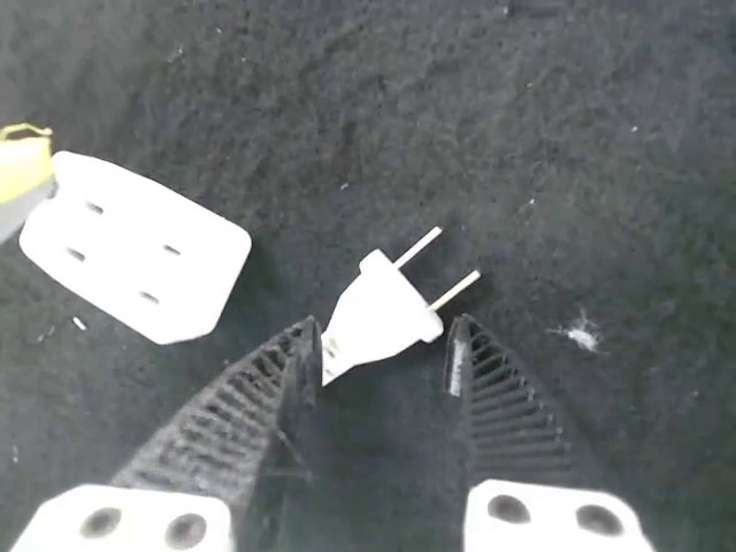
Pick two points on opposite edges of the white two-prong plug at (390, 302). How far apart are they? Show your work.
Physical size ≈ 2.3 cm
Edges: (370, 253), (408, 346)
Apparent size = √((408 - 370)² + (346 - 253)²) = 100 px
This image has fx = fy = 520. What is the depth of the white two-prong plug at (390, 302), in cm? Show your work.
Distance = focal length · physical size / apparent size = 520 · 2.3 / 100 = 12.0 cm
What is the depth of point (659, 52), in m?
0.107
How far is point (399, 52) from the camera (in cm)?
11.6
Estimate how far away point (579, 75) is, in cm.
11.0
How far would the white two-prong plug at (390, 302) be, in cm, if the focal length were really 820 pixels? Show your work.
Distance = focal length · physical size / apparent size = 820 · 2.3 / 100 = 18.9 cm
